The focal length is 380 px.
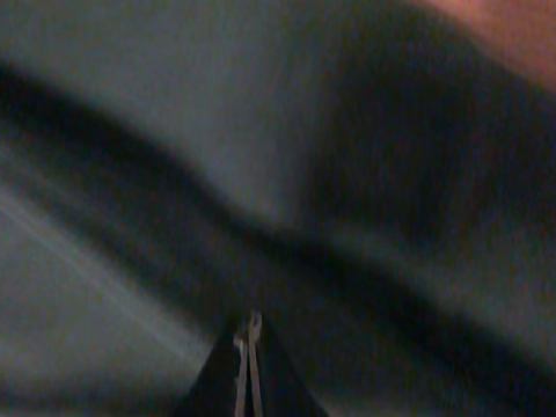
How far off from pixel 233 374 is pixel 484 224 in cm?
10.2

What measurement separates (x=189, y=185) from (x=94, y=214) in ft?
0.127

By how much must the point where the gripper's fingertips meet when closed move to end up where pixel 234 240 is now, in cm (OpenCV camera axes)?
(-0.8, -2.3, 4.3)

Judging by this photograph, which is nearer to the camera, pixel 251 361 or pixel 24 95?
pixel 251 361

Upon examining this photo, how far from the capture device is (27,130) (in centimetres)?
13.1

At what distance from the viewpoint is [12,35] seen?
0.408 ft

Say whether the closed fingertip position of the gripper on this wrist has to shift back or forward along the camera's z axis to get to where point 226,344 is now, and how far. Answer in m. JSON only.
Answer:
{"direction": "back", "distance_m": 0.020}

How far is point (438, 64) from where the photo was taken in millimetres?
122

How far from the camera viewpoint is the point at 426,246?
0.434 feet

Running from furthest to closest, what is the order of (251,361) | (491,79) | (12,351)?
(12,351) → (491,79) → (251,361)

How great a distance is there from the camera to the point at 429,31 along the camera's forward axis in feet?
0.393

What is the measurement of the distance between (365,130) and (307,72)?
0.088ft

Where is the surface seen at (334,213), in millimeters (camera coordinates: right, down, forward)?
(19, 2, 133)

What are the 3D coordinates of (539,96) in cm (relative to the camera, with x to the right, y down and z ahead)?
(8.0, -3.5, 12.2)

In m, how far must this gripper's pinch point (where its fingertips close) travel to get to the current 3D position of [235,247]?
0.048

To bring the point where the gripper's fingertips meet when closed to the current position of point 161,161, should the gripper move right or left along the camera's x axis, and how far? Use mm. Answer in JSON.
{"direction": "left", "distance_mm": 34}

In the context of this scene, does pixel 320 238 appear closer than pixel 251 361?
No

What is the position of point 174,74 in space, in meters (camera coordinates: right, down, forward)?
(-0.036, -0.046, 0.126)

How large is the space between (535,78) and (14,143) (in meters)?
0.178

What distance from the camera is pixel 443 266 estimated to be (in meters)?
0.133

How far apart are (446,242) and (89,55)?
138 millimetres

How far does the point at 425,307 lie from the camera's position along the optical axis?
0.445 feet

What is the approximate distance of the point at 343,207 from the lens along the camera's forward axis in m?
0.132

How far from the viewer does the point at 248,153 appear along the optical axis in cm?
13.0

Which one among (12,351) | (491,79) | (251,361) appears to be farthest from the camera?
(12,351)

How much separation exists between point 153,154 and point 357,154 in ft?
0.234

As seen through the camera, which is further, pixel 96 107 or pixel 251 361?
pixel 96 107
